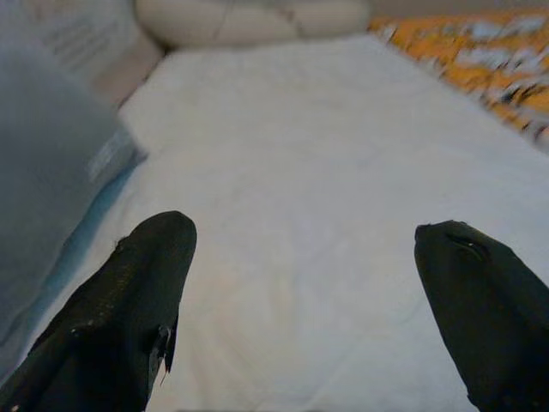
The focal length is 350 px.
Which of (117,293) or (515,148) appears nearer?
(117,293)

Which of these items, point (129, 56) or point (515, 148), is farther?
point (129, 56)

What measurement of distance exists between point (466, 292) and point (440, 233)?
1.5 cm

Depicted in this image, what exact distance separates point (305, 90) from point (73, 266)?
594 millimetres

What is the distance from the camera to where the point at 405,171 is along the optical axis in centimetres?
51.5

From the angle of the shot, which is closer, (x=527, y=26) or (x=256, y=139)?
(x=256, y=139)

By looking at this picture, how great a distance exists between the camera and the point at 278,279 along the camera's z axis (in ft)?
1.226

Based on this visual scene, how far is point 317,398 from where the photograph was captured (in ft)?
0.965

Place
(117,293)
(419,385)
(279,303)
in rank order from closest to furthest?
(117,293) < (419,385) < (279,303)

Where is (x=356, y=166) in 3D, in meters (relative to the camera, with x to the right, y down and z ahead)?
(0.120, -0.061, 0.535)

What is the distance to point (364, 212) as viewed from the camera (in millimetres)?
450

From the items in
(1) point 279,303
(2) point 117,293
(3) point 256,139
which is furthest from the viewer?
(3) point 256,139

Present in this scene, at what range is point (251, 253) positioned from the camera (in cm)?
40.5

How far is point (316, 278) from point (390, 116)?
0.418 meters

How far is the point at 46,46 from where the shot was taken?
2.073ft

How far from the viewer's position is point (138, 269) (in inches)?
2.73

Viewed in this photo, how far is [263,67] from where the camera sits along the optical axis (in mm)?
928

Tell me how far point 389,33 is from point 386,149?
69.8 cm

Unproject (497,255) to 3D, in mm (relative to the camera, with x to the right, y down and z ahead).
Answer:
(46, 10, 74)

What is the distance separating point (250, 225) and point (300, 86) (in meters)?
0.491

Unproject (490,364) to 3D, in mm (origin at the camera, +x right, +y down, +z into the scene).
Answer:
(43, 32, 70)

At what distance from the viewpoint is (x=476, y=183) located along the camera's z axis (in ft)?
1.584

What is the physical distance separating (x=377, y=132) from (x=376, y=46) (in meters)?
0.526
